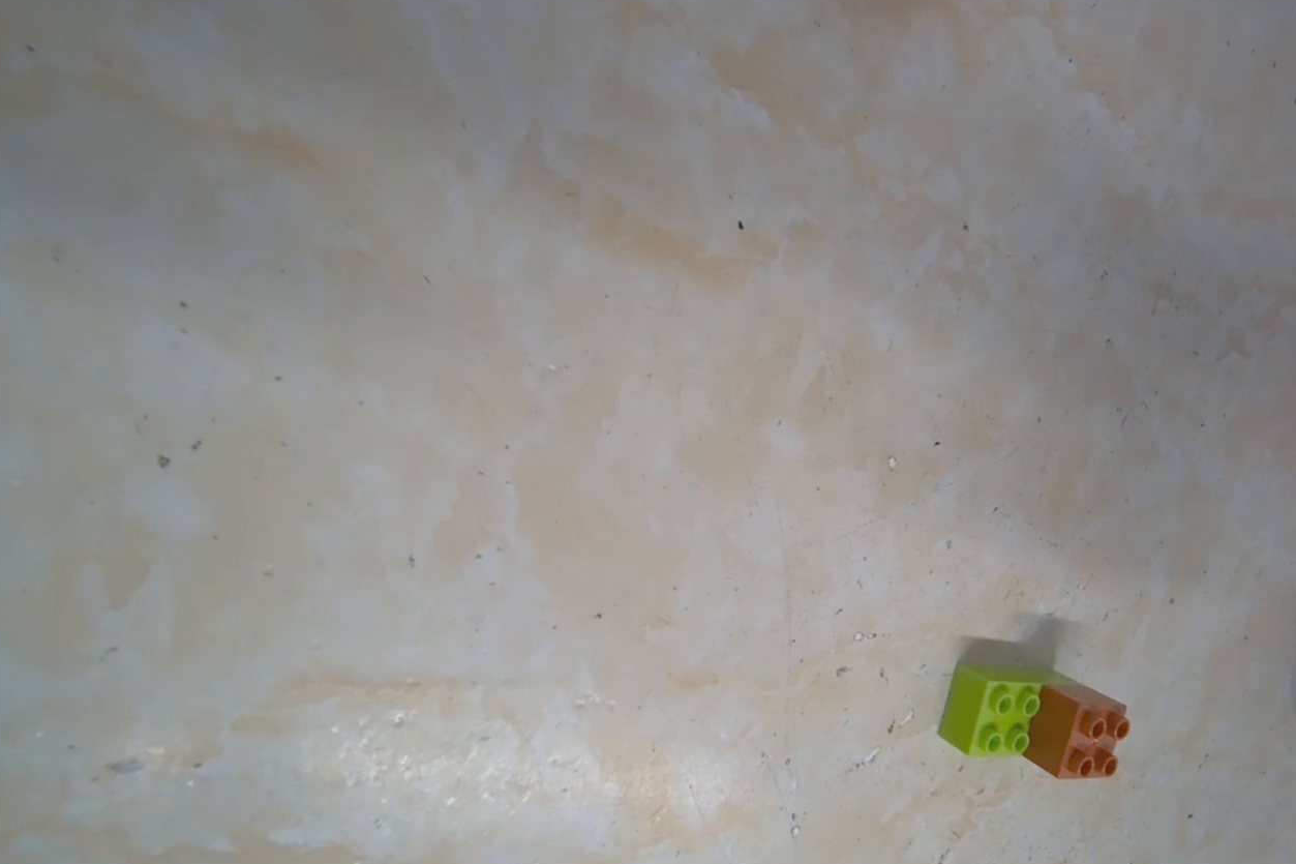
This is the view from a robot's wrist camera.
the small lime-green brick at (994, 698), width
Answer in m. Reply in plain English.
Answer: The small lime-green brick at (994, 698) measures 0.035 m across.
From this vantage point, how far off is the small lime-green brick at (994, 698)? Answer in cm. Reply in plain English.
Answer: From the lens, the small lime-green brick at (994, 698) is about 28.5 cm away.
